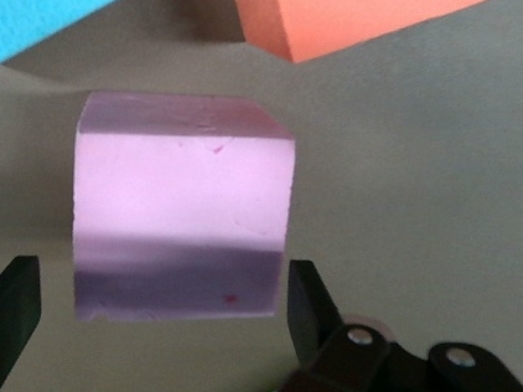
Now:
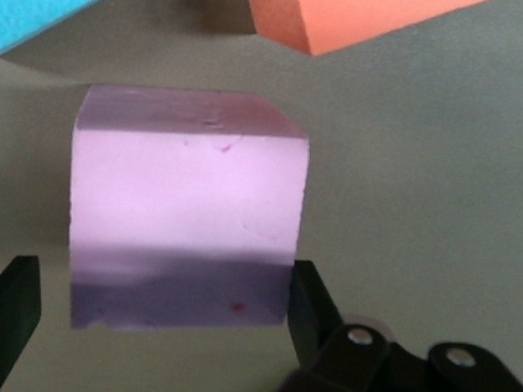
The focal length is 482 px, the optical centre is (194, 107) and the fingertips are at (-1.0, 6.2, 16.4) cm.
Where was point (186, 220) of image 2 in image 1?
[182, 217]
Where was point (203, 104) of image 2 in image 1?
[197, 108]
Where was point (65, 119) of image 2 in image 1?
[63, 123]
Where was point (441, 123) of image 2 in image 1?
[423, 126]
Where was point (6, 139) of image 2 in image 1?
[9, 142]
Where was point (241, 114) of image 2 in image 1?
[231, 117]
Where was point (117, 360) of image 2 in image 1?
[117, 351]
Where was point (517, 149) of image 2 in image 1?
[495, 150]
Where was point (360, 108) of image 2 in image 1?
[344, 112]
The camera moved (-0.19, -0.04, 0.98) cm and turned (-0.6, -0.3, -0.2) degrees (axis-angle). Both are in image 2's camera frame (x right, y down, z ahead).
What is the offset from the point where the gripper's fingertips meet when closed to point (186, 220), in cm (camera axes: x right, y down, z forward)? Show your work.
Same point in image 1: (182, 217)
Lens distortion: small
With the camera's turn undone = (182, 217) rotated by (0.6, 0.3, 0.2) degrees = (184, 212)
Disparity in y = 212 − 220 = -8 px, too small to triangulate
Estimated depth ≈ 13.3 cm
Right of the camera = (x − centre x) × depth ÷ focal length = (186 − 194) × 13.3 ÷ 482 = -0.2 cm
Down from the camera = (y − centre y) × depth ÷ focal length = (220 − 107) × 13.3 ÷ 482 = 3.1 cm
Offset = (right, down, depth) − fingertips = (-0.2, 3.1, 13.3) − (-1.0, 6.2, 16.4) = (0.8, -3.1, -3.1) cm
Would the fingertips close on that exact spot? no
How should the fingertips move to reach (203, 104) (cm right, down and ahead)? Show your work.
Same point in image 1: (197, 108)
Lens distortion: small
With the camera's turn undone = (197, 108) rotated by (0.6, 0.3, 0.2) degrees = (200, 103)
Disparity in x = 200 − 203 = -3 px, too small to triangulate
Estimated depth ≈ 16.4 cm
Right of the camera = (x − centre x) × depth ÷ focal length = (203 − 194) × 16.4 ÷ 482 = 0.3 cm
Down from the camera = (y − centre y) × depth ÷ focal length = (104 − 107) × 16.4 ÷ 482 = -0.1 cm
Offset = (right, down, depth) − fingertips = (0.3, -0.1, 16.4) − (-1.0, 6.2, 16.4) = (1.3, -6.3, 0.0) cm
Would the fingertips close on that exact spot? no
